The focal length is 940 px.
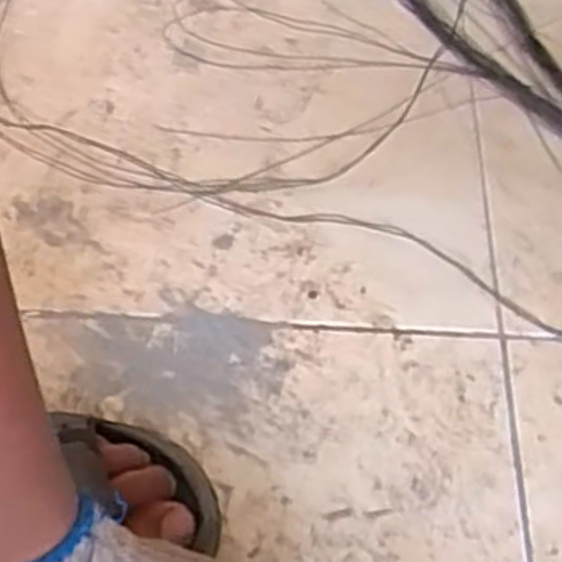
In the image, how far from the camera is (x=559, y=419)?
556mm

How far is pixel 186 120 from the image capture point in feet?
2.25

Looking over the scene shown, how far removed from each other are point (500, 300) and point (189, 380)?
206 mm

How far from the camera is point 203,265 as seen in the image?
614mm

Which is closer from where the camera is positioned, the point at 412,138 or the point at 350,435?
the point at 350,435

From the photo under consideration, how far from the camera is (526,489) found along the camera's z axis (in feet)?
1.74

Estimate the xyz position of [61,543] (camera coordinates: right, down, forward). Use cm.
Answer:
(-7.4, 8.9, 32.4)

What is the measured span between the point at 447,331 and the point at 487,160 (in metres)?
0.15

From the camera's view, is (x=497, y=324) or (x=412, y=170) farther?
(x=412, y=170)

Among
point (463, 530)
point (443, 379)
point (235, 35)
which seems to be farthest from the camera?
point (235, 35)

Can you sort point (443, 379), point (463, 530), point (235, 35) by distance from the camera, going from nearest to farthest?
point (463, 530) → point (443, 379) → point (235, 35)

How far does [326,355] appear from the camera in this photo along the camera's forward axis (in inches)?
22.73

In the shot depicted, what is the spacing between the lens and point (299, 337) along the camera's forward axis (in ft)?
1.92

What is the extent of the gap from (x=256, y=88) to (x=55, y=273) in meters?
0.22

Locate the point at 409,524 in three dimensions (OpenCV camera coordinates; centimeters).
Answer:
(7.1, 13.4, 51.7)

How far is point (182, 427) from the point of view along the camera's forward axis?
0.55m

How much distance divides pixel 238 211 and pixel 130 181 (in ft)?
0.25

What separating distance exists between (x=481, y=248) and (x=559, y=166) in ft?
0.32

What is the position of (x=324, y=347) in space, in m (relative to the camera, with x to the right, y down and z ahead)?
(0.027, 0.041, 0.581)

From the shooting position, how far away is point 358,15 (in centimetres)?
74.5

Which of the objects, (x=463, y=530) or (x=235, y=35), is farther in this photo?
(x=235, y=35)

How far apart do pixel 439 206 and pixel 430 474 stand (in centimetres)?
19.8

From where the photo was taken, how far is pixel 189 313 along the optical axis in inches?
23.25
